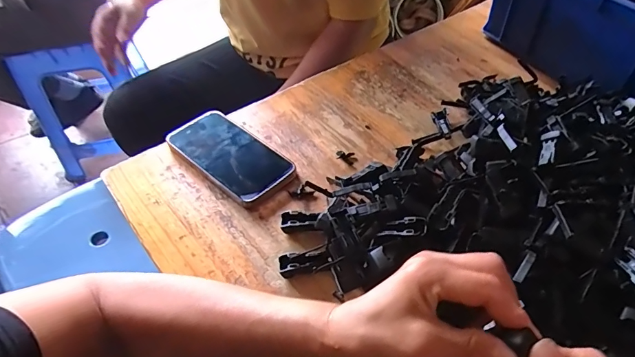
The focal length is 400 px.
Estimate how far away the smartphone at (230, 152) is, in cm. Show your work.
Opposite edges: (184, 125), (276, 189)
True size parallel to the image plane ≈ 12.6 cm
Size in the image = √((276 - 184)² + (189 - 125)²) = 112 px
Distance = focal length × true size / size in the image = 400 × 12.6 / 112 = 45.0 cm
